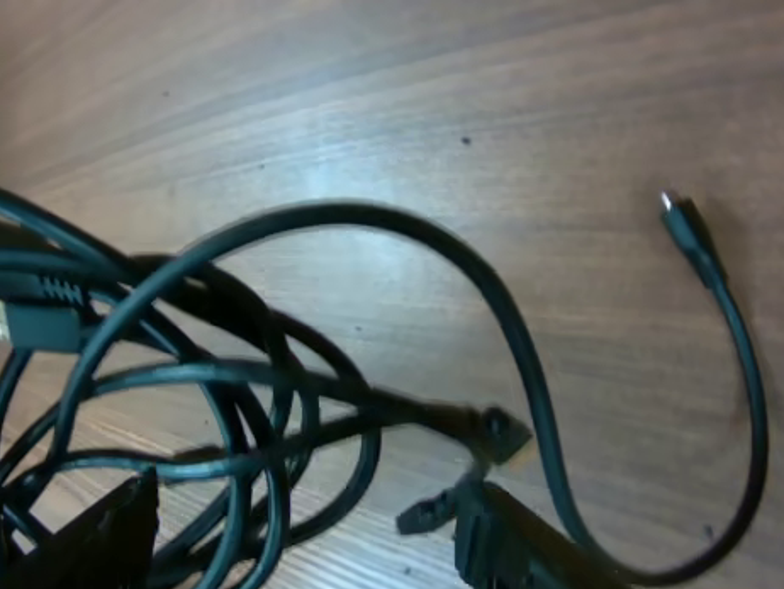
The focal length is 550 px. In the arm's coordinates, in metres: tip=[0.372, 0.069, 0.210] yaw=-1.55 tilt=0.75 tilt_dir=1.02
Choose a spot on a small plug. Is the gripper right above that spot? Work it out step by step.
Small plug: pixel (683, 219)
Spot straight below the gripper: (592, 360)
Error right in the picture: about 0.035 m
Error up in the picture: about 0.065 m
Picture right, in the arm's axes = (cos(yaw), sin(yaw)) = (cos(-1.55), sin(-1.55)) = (0.021, -1.000)
Picture up, in the arm's axes = (-sin(yaw), cos(yaw)) = (1.000, 0.021)
Move = error right * picture right + error up * picture up = 0.035 * (0.021, -1.000) + 0.065 * (1.000, 0.021) = (0.066, -0.034) m
Target = tip + move = (0.372, 0.069) + (0.066, -0.034) = (0.438, 0.035) m
Length of the move = sqrt(0.066^2 + (-0.034)^2) = 0.074 m
Lined up (within 0.02 m)? 0.074 >= 0.02, so no
